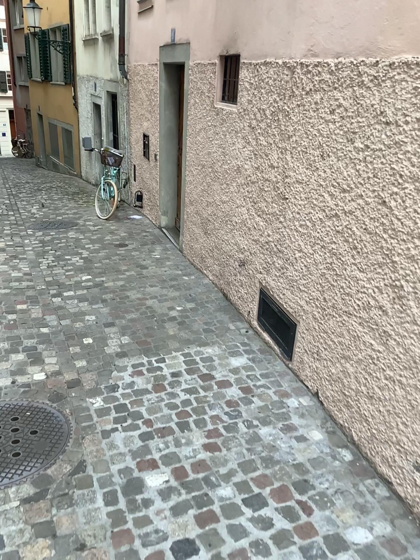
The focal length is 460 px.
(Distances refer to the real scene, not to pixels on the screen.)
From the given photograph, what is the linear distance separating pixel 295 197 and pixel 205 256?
1934 millimetres

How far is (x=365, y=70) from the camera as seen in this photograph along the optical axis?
2.11 metres

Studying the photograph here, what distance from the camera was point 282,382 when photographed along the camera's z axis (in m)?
2.92

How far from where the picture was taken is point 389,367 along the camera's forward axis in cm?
207

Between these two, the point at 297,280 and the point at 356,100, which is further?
the point at 297,280

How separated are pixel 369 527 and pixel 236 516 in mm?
548

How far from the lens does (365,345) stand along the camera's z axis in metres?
2.23

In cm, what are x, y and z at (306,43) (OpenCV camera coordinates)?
(55, -129, 261)

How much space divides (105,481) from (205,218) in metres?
2.95

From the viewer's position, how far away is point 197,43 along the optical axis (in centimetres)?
429

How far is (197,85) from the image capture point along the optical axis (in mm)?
4387

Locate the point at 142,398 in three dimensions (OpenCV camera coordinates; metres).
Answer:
(-0.39, 0.73, 2.72)

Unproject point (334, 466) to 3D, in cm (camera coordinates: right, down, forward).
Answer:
(60, 93, 224)

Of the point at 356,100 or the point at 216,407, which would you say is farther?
the point at 216,407

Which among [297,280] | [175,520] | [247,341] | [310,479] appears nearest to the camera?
[175,520]

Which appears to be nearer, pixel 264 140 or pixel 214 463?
pixel 214 463

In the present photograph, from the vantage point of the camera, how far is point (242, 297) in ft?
12.4

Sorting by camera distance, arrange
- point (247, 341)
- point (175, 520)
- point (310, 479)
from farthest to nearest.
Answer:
point (247, 341) → point (310, 479) → point (175, 520)

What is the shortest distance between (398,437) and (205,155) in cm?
315

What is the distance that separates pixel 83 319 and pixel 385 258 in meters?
2.51

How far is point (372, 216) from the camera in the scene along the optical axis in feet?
6.98

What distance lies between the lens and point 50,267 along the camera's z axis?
16.2ft

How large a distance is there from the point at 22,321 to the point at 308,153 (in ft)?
8.22
